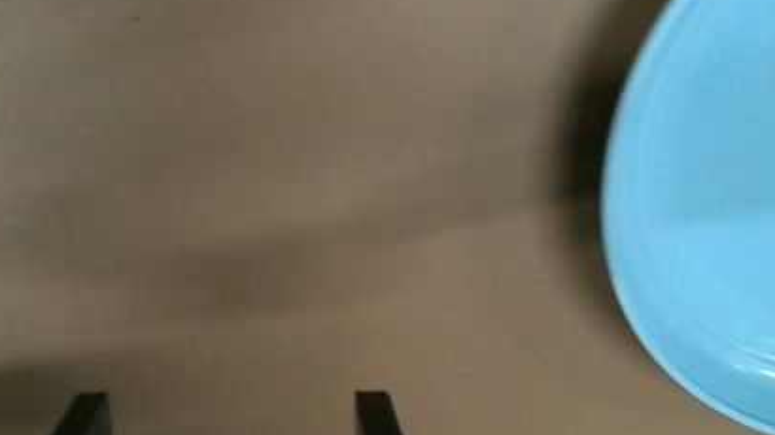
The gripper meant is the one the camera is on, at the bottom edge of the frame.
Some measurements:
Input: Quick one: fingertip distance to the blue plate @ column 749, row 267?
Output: 170 mm
